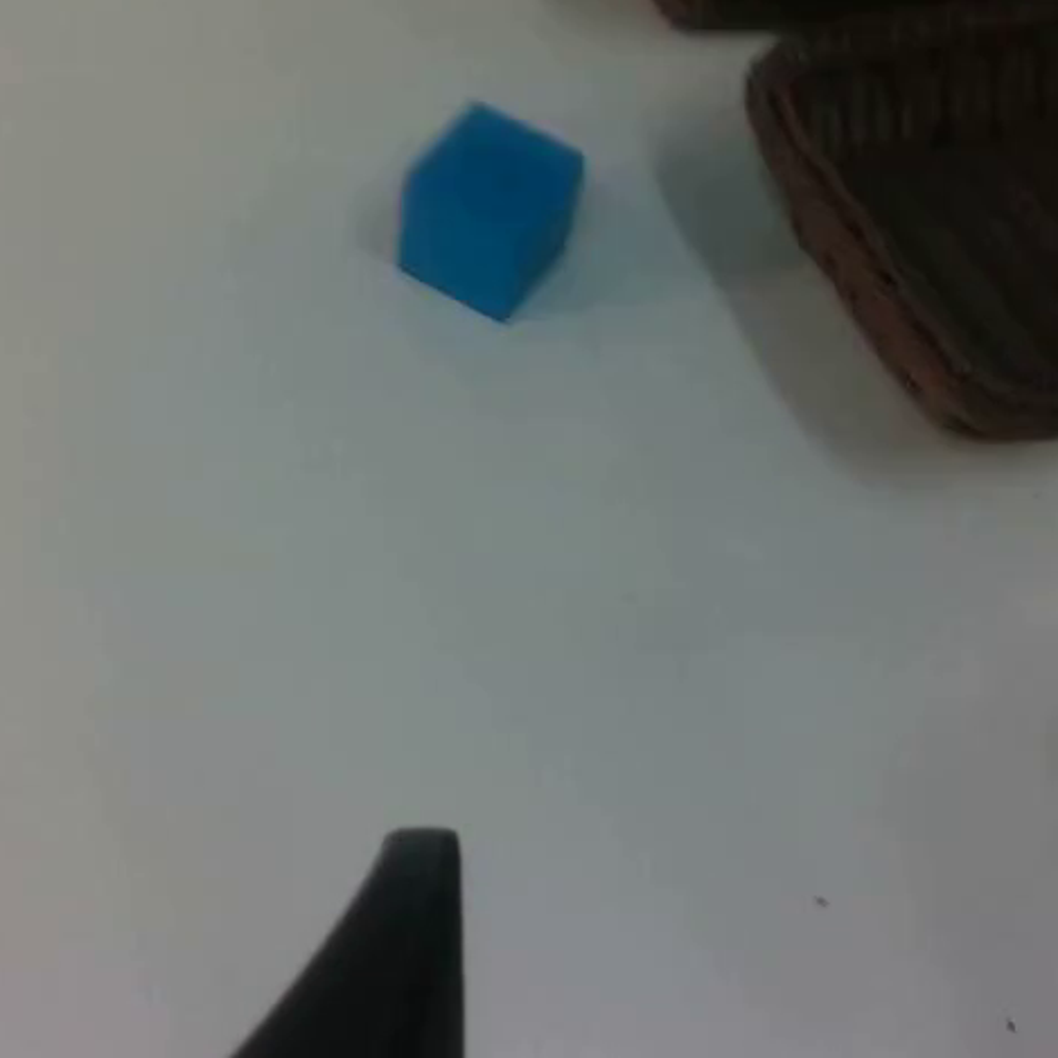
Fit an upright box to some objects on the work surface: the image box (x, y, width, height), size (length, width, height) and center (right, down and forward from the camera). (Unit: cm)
- blue cube: [399, 104, 185, 219], [5.3, 5.0, 4.8], [-1.4, -11.2, 51.2] cm

